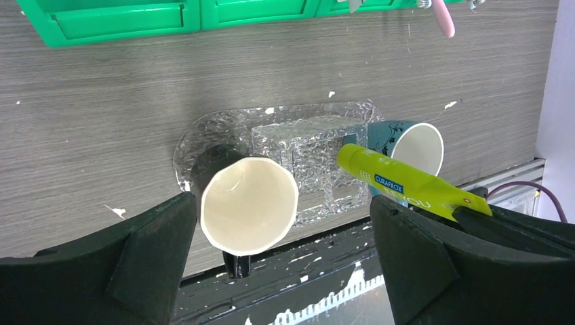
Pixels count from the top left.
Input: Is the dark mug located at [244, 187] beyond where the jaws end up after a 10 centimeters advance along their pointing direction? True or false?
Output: false
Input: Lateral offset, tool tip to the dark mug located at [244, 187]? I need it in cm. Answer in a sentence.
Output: With respect to the gripper tips, the lateral displacement of the dark mug located at [244, 187] is 3.5 centimeters to the left.
